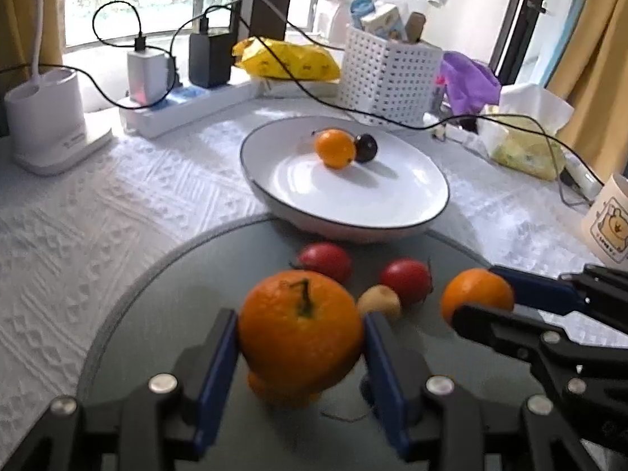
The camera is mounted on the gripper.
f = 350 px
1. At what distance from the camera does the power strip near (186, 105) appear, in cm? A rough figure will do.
35 centimetres
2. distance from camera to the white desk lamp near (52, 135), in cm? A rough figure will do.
27 centimetres
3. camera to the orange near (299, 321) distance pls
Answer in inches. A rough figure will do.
4 inches
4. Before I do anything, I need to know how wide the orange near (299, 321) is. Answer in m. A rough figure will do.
0.04 metres
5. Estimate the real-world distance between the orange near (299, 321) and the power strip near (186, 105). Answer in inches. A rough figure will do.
13 inches
